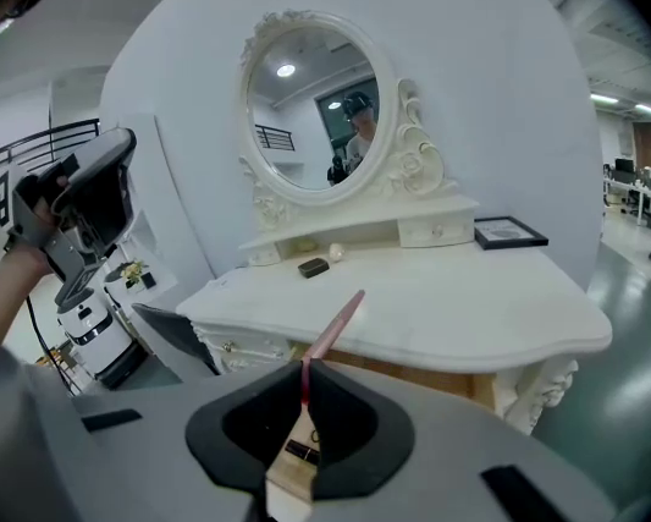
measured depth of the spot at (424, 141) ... 0.396m.
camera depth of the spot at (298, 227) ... 0.599m.
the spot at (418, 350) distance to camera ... 0.177m.
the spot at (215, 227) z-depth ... 0.893m.
